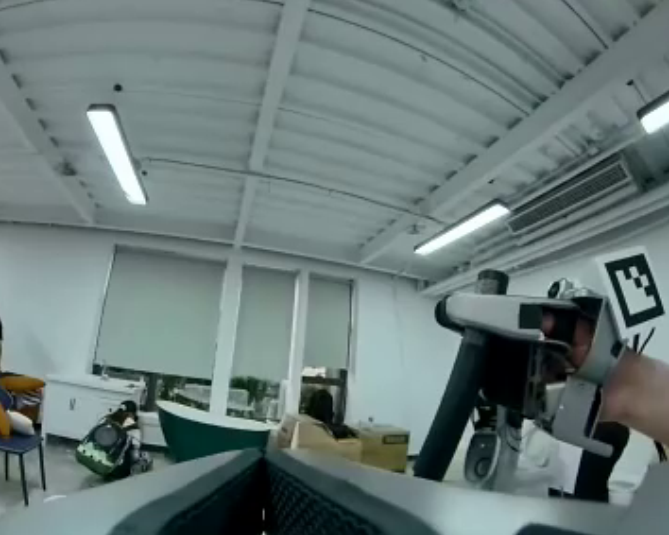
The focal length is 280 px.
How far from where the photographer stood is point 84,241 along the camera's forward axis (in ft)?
9.17

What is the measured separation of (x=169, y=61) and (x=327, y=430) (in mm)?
3362

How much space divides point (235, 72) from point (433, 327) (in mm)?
4331

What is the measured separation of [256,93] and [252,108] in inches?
5.18

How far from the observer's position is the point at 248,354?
3353 mm

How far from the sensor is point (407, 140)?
2208 millimetres

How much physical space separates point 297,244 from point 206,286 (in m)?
1.31

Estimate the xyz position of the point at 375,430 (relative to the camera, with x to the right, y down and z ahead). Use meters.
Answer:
(0.558, 1.895, 3.115)

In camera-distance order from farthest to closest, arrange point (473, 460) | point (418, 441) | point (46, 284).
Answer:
point (418, 441) > point (46, 284) > point (473, 460)

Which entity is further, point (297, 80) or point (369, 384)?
point (369, 384)

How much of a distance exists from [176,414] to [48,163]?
102.43 inches

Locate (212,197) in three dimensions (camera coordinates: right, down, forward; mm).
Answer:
(-1255, -780, 2835)

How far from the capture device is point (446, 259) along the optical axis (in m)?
4.26

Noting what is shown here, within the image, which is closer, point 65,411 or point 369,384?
point 65,411

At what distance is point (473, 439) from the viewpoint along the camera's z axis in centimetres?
207.1

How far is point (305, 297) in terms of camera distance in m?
3.85

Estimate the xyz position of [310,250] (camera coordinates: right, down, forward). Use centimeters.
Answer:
(-30.5, -22.8, 380.2)

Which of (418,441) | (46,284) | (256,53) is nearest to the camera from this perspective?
(256,53)

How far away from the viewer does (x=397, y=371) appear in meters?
4.07

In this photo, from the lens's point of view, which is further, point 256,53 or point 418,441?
point 418,441

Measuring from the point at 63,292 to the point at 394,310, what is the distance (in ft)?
15.13

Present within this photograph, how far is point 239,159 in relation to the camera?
2.34 metres

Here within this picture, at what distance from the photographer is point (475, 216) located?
2.56 meters
